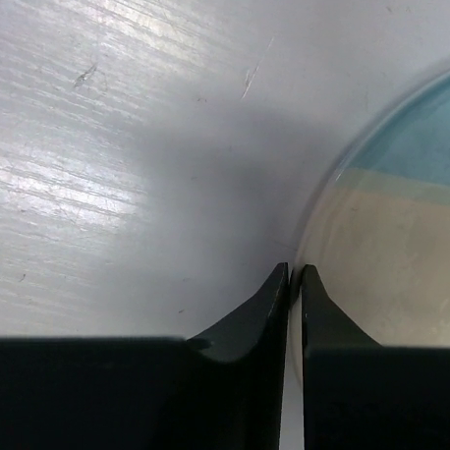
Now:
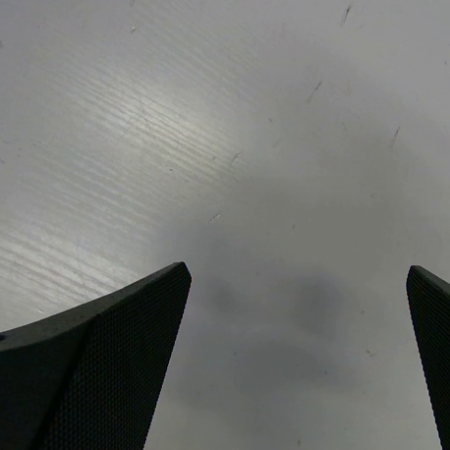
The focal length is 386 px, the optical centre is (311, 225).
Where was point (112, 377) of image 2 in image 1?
on the gripper
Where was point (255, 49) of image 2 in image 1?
out of view
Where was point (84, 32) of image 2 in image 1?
out of view
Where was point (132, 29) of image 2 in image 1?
out of view
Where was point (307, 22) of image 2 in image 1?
out of view
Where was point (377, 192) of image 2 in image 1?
[395, 4]
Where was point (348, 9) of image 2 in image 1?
out of view
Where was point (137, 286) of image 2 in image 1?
on the gripper
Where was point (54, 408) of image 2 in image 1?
on the gripper
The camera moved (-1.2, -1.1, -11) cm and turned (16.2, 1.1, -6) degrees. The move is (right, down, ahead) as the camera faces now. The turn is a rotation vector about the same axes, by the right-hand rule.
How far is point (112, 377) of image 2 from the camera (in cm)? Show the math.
In image 1: it moves with the camera, so can't triangulate
Estimated depth ≈ 9.5 cm
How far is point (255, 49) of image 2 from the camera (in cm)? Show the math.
In image 1: out of view, so can't triangulate
Estimated depth ≈ 23.2 cm
